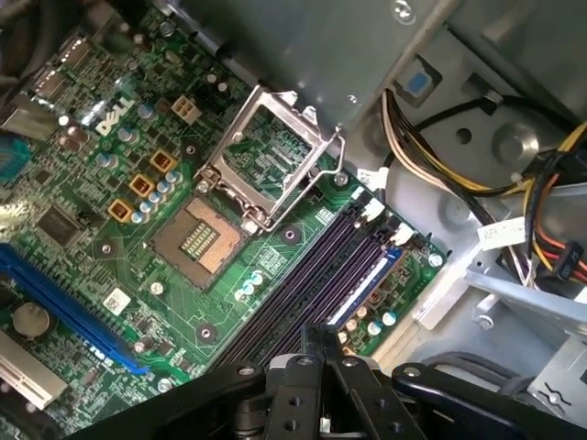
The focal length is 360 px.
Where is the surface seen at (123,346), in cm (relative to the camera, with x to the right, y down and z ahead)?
(-9.7, 6.9, 20.3)

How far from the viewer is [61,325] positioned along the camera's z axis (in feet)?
0.69

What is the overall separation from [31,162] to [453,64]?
25.8cm

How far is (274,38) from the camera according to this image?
0.490 ft

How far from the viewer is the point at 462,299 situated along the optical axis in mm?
228

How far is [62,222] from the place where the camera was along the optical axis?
0.677 ft

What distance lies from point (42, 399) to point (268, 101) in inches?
7.91

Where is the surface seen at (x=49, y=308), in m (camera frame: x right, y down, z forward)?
(-0.135, 0.047, 0.198)

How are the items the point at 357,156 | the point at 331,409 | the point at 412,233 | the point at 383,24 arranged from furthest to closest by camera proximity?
the point at 357,156 → the point at 412,233 → the point at 331,409 → the point at 383,24

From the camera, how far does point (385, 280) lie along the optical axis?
21.2 centimetres

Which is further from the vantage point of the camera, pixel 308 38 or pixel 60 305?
pixel 60 305

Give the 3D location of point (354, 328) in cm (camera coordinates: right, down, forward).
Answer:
(3.4, 5.8, 20.2)

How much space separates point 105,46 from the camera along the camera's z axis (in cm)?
20.6

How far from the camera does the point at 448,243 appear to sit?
0.728 ft

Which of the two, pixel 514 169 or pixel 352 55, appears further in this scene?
pixel 514 169

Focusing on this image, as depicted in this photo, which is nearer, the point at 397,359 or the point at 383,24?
the point at 383,24

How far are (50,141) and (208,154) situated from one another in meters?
0.09

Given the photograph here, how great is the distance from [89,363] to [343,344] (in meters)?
0.15

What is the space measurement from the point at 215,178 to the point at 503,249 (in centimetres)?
17.2

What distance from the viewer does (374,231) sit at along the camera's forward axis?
0.20 m

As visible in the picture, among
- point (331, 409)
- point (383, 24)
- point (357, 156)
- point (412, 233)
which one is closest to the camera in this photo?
point (383, 24)

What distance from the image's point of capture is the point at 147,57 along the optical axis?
207mm

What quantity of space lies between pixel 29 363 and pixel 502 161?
302 millimetres
